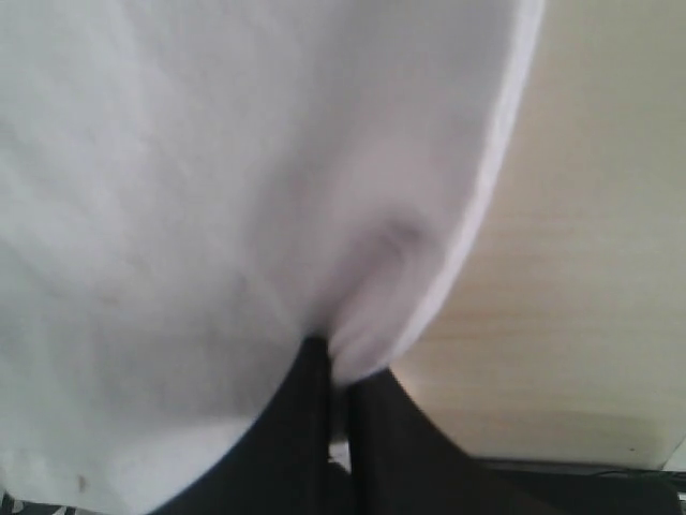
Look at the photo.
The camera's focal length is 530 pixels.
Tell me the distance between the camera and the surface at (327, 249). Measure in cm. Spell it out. ten centimetres
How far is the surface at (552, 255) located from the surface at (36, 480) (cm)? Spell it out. fifteen centimetres
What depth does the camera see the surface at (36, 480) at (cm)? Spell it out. fifteen centimetres
